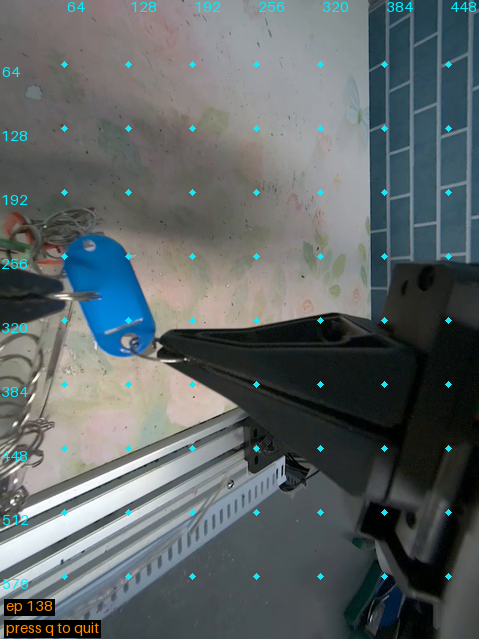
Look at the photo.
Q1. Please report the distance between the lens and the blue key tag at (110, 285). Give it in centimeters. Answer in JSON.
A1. {"estimate_cm": 10.9}

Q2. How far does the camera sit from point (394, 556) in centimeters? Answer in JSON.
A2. {"estimate_cm": 8.7}

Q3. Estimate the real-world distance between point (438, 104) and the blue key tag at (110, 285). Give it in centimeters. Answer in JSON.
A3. {"estimate_cm": 66.9}

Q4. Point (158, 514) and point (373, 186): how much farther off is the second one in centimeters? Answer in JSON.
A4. {"estimate_cm": 30.5}

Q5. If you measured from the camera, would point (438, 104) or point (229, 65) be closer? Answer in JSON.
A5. {"estimate": "point (229, 65)"}

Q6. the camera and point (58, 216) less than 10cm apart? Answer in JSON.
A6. {"estimate": false}

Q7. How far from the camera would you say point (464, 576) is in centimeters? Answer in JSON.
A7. {"estimate_cm": 7.4}

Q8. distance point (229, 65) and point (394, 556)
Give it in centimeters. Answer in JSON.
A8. {"estimate_cm": 41.7}

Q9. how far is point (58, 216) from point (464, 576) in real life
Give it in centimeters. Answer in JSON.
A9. {"estimate_cm": 26.0}

